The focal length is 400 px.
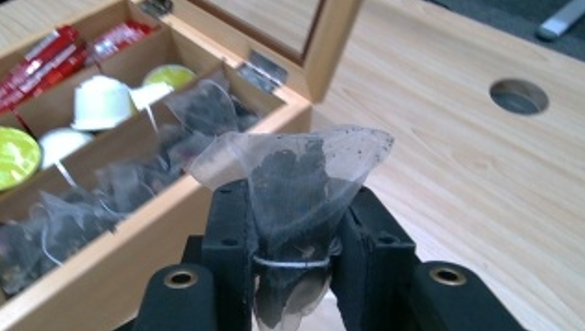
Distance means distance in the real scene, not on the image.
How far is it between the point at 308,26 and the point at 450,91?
7.28 inches

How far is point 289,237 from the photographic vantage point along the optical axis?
0.289ft

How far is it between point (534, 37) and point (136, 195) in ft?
5.473

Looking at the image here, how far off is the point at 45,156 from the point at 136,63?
107 millimetres

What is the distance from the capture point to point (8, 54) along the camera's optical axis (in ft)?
1.010

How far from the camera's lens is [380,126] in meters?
0.365

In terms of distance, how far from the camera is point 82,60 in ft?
1.005

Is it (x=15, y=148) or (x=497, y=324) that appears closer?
(x=497, y=324)

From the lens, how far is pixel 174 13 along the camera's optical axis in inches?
13.34

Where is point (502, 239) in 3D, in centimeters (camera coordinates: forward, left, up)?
(29.8, -14.8, -5.3)

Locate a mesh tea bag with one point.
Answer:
(293, 191)

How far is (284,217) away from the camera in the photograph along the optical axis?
8.9 centimetres

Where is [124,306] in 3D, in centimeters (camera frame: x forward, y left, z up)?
(24.1, 10.6, -8.9)

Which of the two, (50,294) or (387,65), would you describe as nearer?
(50,294)

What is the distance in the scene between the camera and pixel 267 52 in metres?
0.290

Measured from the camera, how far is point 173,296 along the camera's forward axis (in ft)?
0.203

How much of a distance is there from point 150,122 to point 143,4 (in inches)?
5.54

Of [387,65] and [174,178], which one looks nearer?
[174,178]
